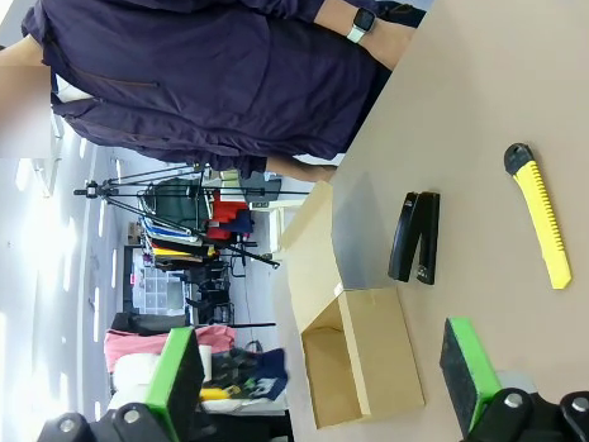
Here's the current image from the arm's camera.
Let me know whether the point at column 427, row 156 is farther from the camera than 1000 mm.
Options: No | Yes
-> No
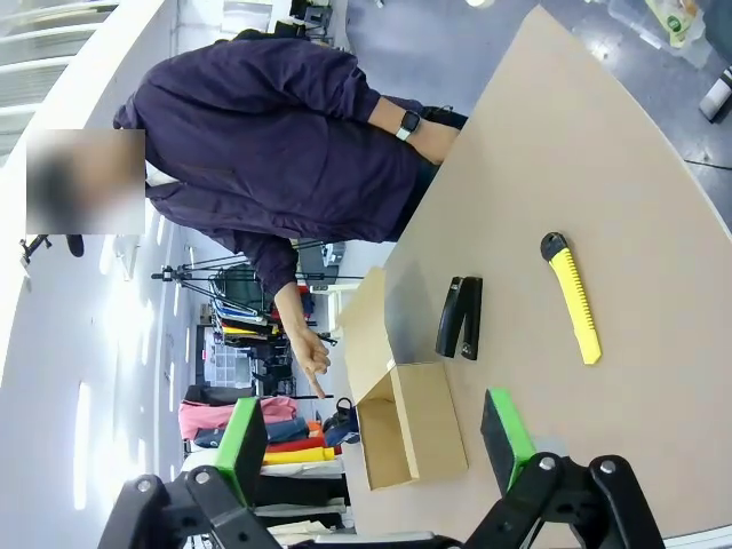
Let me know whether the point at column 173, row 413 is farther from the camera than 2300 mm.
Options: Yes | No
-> Yes
